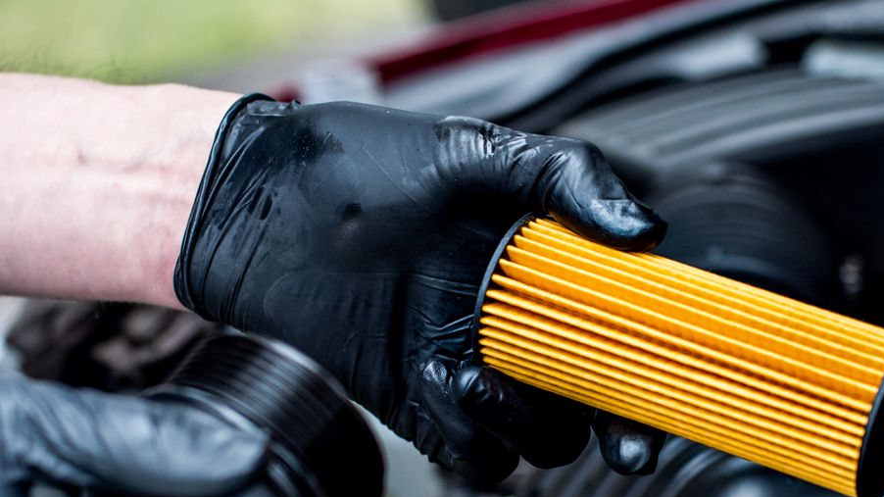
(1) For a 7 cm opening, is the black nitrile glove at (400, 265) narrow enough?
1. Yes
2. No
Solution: 2.
